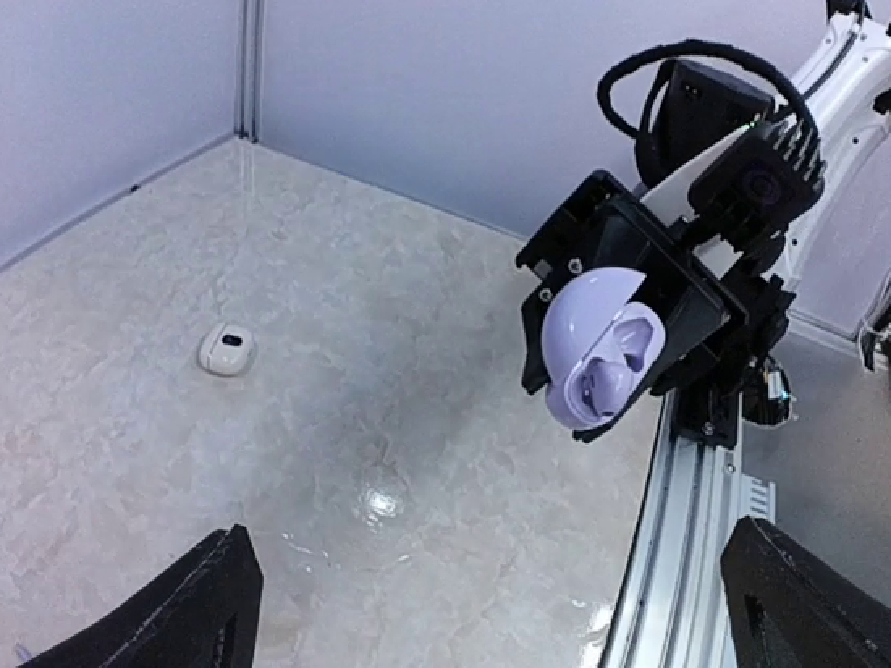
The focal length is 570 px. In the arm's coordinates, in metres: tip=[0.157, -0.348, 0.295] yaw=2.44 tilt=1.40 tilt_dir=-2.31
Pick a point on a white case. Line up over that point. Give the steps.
White case: pixel (227, 351)
Going straight down, the gripper lands: below the image
Error right in the image ≈ -0.176 m
Error up in the image ≈ 0.295 m
Image right, in the arm's axes = (cos(yaw), sin(yaw)) = (cos(2.44), sin(2.44)) = (-0.764, 0.645)
Image up, in the arm's axes = (-sin(yaw), cos(yaw)) = (-0.645, -0.764)
Move = error right · image right + error up · image up = -0.176 · (-0.764, 0.645) + 0.295 · (-0.645, -0.764) = (-0.056, -0.339) m
Goal = tip + move = (0.157, -0.348) + (-0.056, -0.339) = (0.101, -0.687) m
Distance to move = √((-0.056)² + (-0.339)²) = 0.344 m
Already lined up (within 0.02 m)? 0.344 ≥ 0.02, so no
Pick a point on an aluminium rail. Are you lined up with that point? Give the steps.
Aluminium rail: pixel (683, 555)
Going straight down, the gripper lands: below the image
Error right in the image ≈ 0.218 m
Error up in the image ≈ 0.150 m
Image right, in the arm's axes = (cos(yaw), sin(yaw)) = (cos(2.44), sin(2.44)) = (-0.764, 0.645)
Image up, in the arm's axes = (-sin(yaw), cos(yaw)) = (-0.645, -0.764)
Move = error right · image right + error up · image up = 0.218 · (-0.764, 0.645) + 0.150 · (-0.645, -0.764) = (-0.263, 0.026) m
Goal = tip + move = (0.157, -0.348) + (-0.263, 0.026) = (-0.106, -0.322) m
Distance to move = √((-0.263)² + 0.026²) = 0.264 m
Lined up (within 0.02 m)? 0.264 ≥ 0.02, so no
